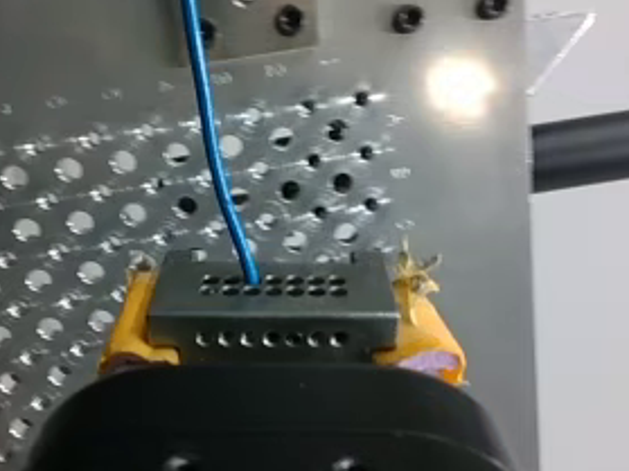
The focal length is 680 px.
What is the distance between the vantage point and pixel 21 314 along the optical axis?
0.278 m

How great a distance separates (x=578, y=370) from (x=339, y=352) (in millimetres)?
261

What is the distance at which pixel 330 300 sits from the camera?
0.401 feet

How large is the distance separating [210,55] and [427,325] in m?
0.175

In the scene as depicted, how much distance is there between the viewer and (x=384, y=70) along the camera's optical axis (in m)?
0.273

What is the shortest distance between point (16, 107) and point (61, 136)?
0.065 ft

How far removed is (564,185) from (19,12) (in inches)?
9.73

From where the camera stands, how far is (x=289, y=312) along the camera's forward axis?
4.66 inches

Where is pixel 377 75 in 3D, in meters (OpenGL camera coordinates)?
(0.025, 0.063, -0.273)

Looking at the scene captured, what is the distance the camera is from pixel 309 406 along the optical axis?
83 millimetres

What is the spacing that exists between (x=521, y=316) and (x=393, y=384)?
229mm

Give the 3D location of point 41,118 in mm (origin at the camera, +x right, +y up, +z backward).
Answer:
(-106, 46, -262)

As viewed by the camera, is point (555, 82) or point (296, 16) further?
point (555, 82)

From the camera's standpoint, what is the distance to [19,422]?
0.288 meters

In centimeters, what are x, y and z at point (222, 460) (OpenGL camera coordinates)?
(-1.0, -2.5, -7.4)

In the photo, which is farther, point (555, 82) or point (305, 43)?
point (555, 82)

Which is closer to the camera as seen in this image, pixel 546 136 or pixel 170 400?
pixel 170 400

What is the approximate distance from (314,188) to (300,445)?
0.208 meters

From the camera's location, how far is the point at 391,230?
0.941 ft

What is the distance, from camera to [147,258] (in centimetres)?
27.8

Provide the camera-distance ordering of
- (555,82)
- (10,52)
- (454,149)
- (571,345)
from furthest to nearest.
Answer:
(571,345) > (555,82) > (454,149) > (10,52)

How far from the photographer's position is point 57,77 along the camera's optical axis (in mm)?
260

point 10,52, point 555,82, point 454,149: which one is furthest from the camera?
point 555,82
